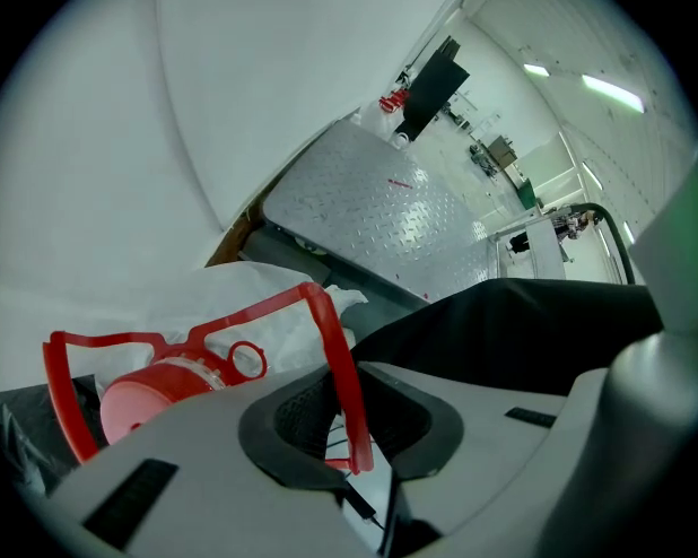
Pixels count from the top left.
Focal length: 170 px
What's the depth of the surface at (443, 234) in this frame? Maybe 24.9 inches.
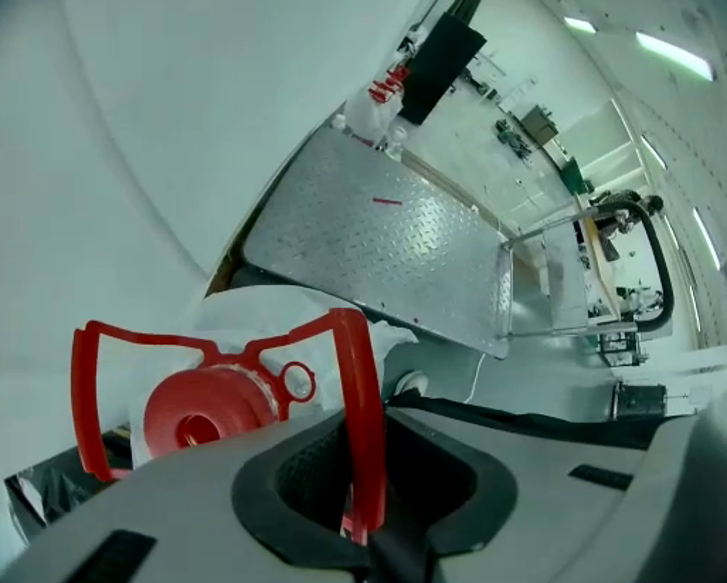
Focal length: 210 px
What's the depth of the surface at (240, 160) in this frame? Maybe 16.1 inches.
